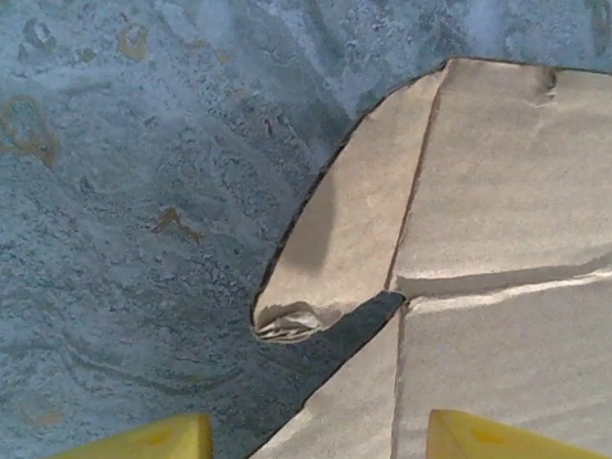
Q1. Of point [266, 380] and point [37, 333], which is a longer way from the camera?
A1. point [266, 380]

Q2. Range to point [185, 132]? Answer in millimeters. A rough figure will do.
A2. approximately 136 millimeters

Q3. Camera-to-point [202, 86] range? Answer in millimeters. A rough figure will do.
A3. approximately 136 millimeters

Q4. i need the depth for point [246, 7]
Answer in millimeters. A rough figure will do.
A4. approximately 137 millimeters

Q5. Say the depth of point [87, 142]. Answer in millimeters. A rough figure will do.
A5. approximately 127 millimeters

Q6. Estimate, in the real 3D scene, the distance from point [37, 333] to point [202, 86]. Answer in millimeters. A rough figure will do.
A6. approximately 78 millimeters

